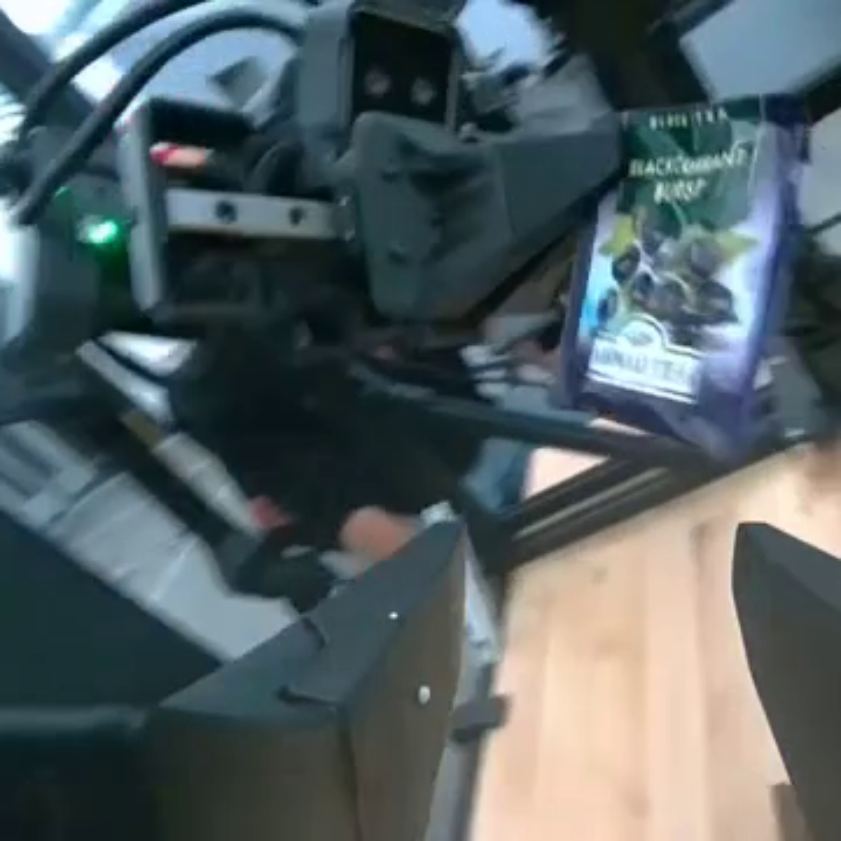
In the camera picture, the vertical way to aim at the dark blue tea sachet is up.
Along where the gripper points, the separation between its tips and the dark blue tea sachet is 8.2 centimeters.
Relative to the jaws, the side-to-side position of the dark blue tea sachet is 2.5 centimeters right.
